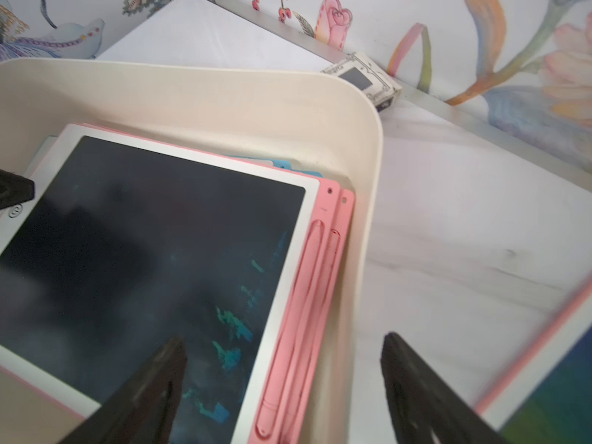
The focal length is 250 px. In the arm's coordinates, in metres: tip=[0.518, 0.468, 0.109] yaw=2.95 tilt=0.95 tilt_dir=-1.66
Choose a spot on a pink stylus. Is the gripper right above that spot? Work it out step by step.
Pink stylus: at (285, 343)
Going straight down, the gripper lands at: (296, 353)
Offset right in the image ≈ -0.007 m
Offset up in the image ≈ 0.005 m
Image right, in the arm's axes = (cos(yaw), sin(yaw)) = (cos(2.95), sin(2.95)) = (-0.982, 0.190)
Image up, in the arm's axes = (-sin(yaw), cos(yaw)) = (-0.190, -0.982)
Move = offset right × image right + offset up × image up = -0.007 × (-0.982, 0.190) + 0.005 × (-0.190, -0.982) = (0.006, -0.006) m
Target = tip + move = (0.518, 0.468) + (0.006, -0.006) = (0.524, 0.462) m
Distance to move = √(0.006² + (-0.006)²) = 0.008 m
Lined up (within 0.02 m)? 0.008 < 0.02, so yes
